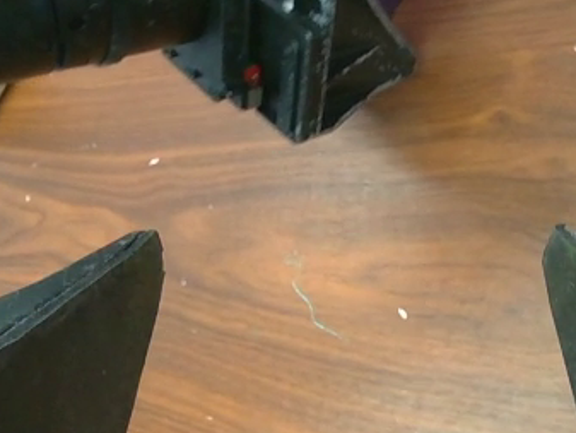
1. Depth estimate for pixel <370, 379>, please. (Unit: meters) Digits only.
0.313
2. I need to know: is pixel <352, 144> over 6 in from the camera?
yes
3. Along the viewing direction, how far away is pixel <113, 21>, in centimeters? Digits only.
22.8
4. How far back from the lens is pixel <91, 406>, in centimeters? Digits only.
11.7
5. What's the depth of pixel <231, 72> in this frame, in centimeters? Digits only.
26.0
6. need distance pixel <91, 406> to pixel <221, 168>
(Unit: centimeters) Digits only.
29.5
